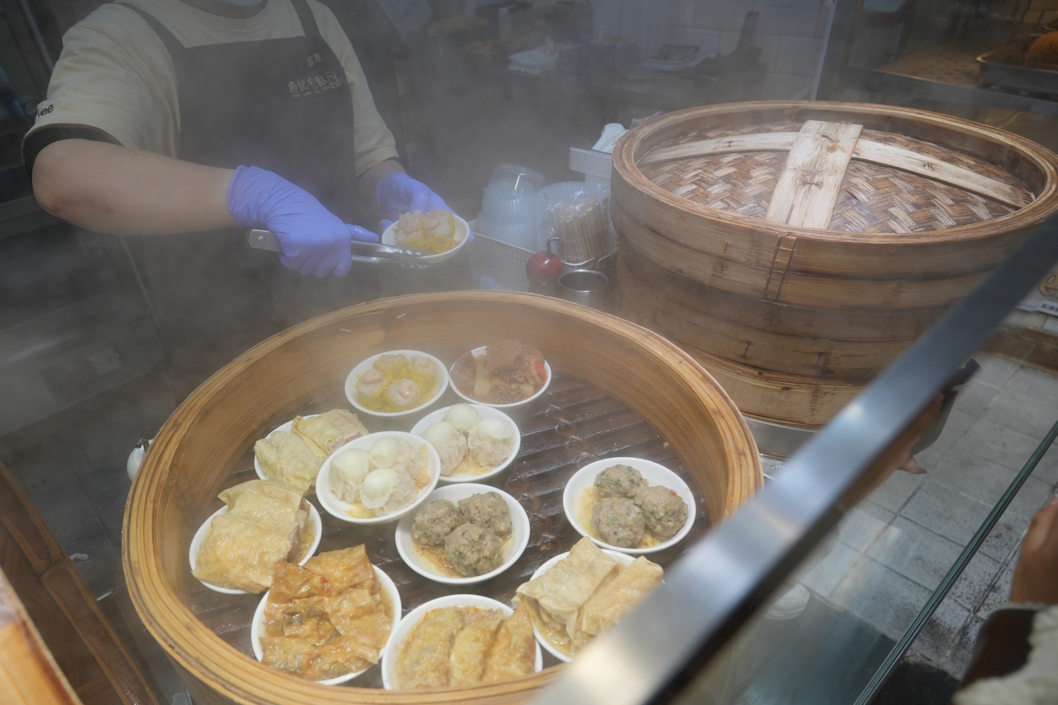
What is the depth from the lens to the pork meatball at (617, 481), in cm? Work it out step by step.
Edges: (594, 482), (648, 483)
True size across the line of sight ≈ 4.7 cm
Apparent size = √((648 - 594)² + (483 - 482)²) = 54 px
Focal length ≈ 830 px
Depth = focal length × true size / apparent size = 830 × 4.7 / 54 = 72.2 cm
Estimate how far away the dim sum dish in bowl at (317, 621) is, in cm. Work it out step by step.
Edges: (254, 617), (396, 617)
True size across the line of sight ≈ 11.1 cm
Apparent size = 396 - 254 = 142 px
Depth = focal length × true size / apparent size = 830 × 11.1 / 142 = 64.9 cm
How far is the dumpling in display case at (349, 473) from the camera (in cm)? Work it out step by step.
Edges: (350, 449), (350, 503)
True size across the line of sight ≈ 4.8 cm
Apparent size = 503 - 449 = 54 px
Depth = focal length × true size / apparent size = 830 × 4.8 / 54 = 73.8 cm
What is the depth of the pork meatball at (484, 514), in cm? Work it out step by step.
Edges: (458, 501), (511, 525)
True size across the line of sight ≈ 4.9 cm
Apparent size = √((511 - 458)² + (525 - 501)²) = 58 px
Depth = focal length × true size / apparent size = 830 × 4.9 / 58 = 70.1 cm
